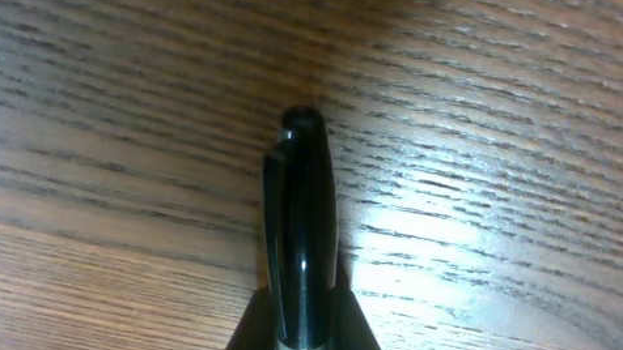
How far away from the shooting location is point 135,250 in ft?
0.300

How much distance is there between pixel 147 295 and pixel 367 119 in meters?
0.066

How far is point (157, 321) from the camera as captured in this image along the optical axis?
0.343 ft

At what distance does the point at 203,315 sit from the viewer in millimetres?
103

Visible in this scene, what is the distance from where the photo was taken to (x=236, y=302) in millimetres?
100

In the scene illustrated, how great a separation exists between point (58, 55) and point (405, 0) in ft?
0.185

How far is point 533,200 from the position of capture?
0.083m

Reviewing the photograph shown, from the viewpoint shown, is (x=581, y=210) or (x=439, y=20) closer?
(x=439, y=20)

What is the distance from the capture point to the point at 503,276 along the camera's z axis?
0.310 ft

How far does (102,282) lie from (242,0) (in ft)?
0.236

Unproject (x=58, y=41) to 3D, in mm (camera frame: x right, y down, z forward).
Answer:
(-41, -22, 66)

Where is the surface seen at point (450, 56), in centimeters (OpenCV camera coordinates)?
(2.2, -1.9, 6.8)

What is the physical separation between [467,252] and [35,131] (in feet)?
0.288

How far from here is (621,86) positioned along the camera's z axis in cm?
7.0

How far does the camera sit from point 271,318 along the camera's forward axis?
3.08 inches

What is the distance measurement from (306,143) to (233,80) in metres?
0.016

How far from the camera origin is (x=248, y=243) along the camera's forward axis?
0.295 feet

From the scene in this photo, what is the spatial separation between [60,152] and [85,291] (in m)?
0.038

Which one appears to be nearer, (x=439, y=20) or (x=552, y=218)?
(x=439, y=20)

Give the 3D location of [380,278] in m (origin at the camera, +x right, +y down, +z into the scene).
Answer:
(0.015, 0.023, 0.095)
